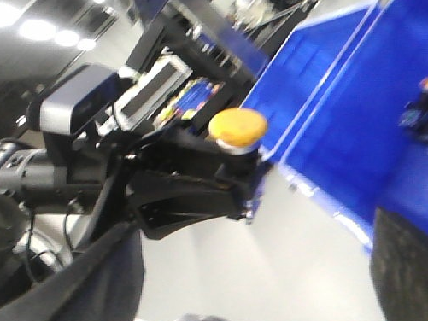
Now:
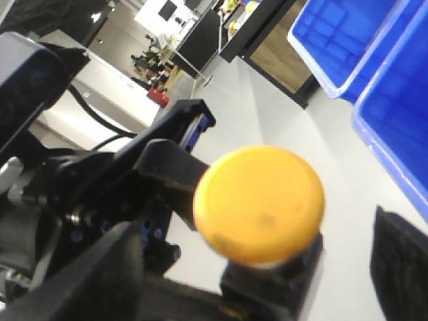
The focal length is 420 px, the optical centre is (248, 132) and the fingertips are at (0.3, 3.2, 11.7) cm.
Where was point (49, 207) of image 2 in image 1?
[116, 149]
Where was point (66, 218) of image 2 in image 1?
[124, 157]
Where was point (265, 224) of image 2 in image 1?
[242, 129]
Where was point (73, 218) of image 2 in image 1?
[130, 156]
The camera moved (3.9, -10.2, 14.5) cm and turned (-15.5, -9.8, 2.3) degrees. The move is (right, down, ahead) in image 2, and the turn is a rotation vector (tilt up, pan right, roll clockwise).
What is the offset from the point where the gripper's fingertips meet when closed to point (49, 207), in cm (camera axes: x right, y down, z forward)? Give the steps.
Same point in image 1: (116, 149)
Lens distortion: small
With the camera's turn undone = (116, 149) rotated by (15.5, 9.8, -2.3) degrees = (188, 39)
Shift in y = 39 - 207 = -168 px
Pixels from centre = 39 - 132 = -93 px
Depth = (focal length · move down - pixels from centre · move ahead) / shift = (420 · (-10.2) - (-93) · 14.5) / (-168) = (-4284 - (-1348.5)) / (-168) = -2935.5 / (-168) = 17.5 cm
Right of the camera = (x - centre x) · depth / focal length = (49 - 248) · 17.5 / 420 = -8.3 cm
Down from the camera = (y - centre y) · depth / focal length = (207 - 132) · 17.5 / 420 = 3.1 cm
Offset = (right, down, depth) - fingertips = (-8.3, 3.1, 17.5) - (0.3, 3.2, 11.7) = (-8.6, -0.1, 5.8) cm
Between the fingers? no
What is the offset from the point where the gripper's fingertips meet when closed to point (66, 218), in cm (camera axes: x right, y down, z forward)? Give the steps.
Same point in image 1: (124, 157)
Lens distortion: small
With the camera's turn undone = (124, 157) rotated by (15.5, 9.8, -2.3) degrees = (197, 46)
Shift in y = 46 - 218 = -172 px
Pixels from centre = 46 - 132 = -86 px
Depth = (focal length · move down - pixels from centre · move ahead) / shift = (420 · (-10.2) - (-86) · 14.5) / (-172) = (-4284 - (-1247)) / (-172) = -3037 / (-172) = 17.7 cm
Right of the camera = (x - centre x) · depth / focal length = (66 - 248) · 17.7 / 420 = -7.7 cm
Down from the camera = (y - centre y) · depth / focal length = (218 - 132) · 17.7 / 420 = 3.6 cm
Offset = (right, down, depth) - fingertips = (-7.7, 3.6, 17.7) - (0.3, 3.2, 11.7) = (-8.0, 0.4, 6.0) cm
Between the fingers? no
